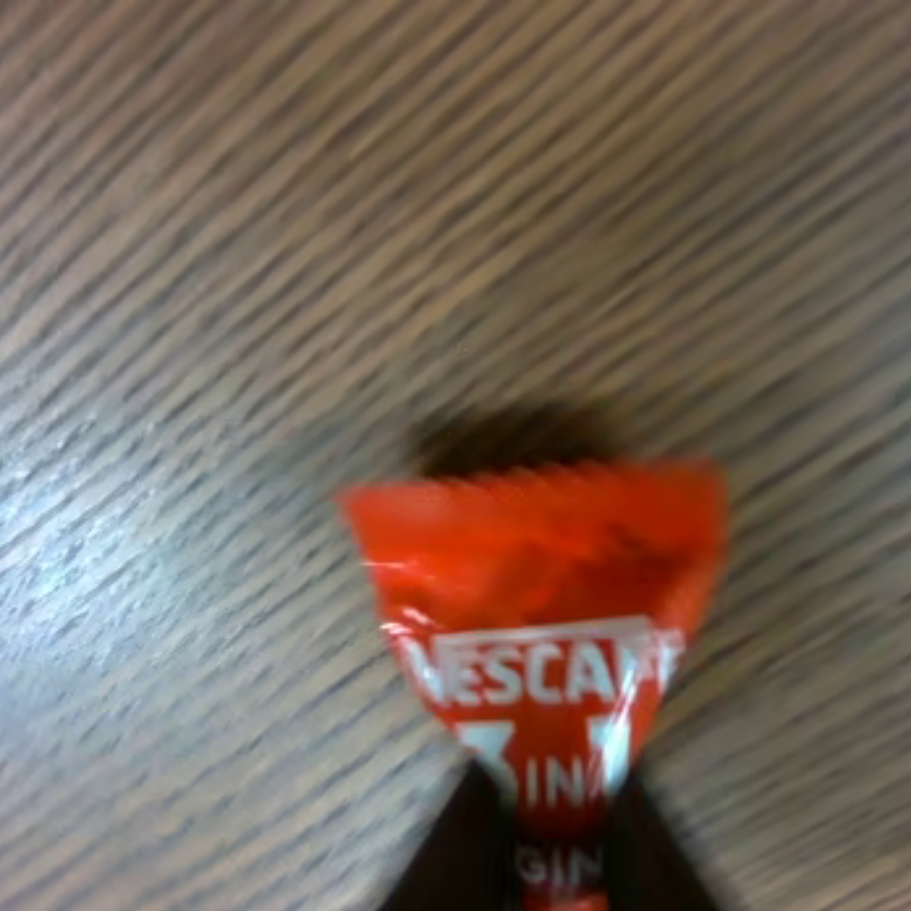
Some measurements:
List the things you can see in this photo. Red sachet, dark gripper fingers, wood-grain surface
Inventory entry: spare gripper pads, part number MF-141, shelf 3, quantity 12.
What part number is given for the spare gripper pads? MF-141
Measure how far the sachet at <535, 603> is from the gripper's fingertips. The distance separating the sachet at <535, 603> from the fingertips is 29 millimetres.
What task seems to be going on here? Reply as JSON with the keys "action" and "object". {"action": "gripping", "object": "red sachet"}
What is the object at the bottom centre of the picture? It is a shiny red packet with white lettering that appears to say Nescafe.
